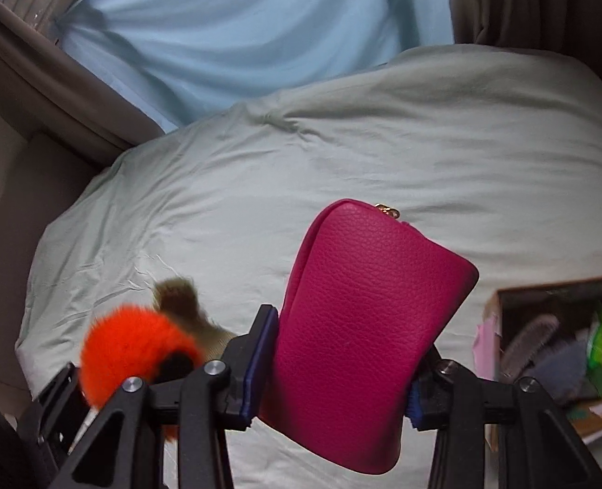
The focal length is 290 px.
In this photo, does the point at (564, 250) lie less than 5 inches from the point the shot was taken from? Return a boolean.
False
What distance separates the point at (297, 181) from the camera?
Depth: 21.0 inches.
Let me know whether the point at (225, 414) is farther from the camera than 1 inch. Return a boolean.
True
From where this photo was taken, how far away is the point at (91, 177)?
42.7 inches.
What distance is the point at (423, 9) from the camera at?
Close to 21.6 inches.
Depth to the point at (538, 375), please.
Roughly 8.2 inches.
